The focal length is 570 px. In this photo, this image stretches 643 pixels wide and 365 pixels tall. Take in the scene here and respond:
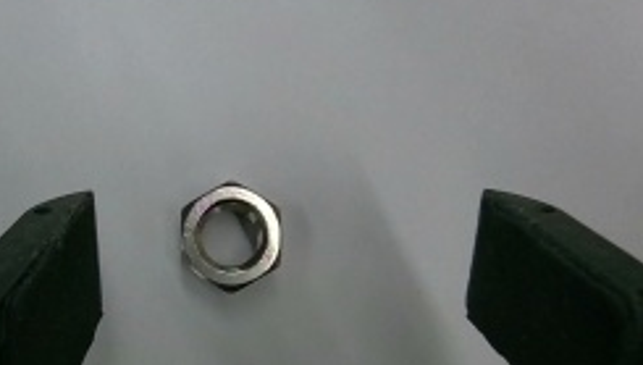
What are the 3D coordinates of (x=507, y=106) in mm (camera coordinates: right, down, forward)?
(44, -18, 147)

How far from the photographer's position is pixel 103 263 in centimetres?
12.2

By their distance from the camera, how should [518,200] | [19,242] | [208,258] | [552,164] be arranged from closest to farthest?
[19,242]
[518,200]
[208,258]
[552,164]

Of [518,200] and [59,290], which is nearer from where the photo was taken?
[59,290]

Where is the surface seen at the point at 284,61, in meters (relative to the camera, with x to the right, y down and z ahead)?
(-0.009, -0.029, 0.137)

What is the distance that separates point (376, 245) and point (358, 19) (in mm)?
55

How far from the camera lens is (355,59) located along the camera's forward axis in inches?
5.54

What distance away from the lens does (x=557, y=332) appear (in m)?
0.080

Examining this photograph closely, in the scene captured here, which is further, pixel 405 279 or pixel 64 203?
pixel 405 279

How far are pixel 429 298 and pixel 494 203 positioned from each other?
1.84 inches

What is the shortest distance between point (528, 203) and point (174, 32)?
8.6 cm

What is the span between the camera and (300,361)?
0.128 metres

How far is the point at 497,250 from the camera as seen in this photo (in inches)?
3.69

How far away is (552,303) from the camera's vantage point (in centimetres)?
8.1

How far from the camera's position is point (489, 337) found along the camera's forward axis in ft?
0.319

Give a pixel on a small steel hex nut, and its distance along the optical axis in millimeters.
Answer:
[234,235], 128 millimeters

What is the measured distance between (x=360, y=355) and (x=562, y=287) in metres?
0.062

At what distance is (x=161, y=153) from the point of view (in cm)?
12.8
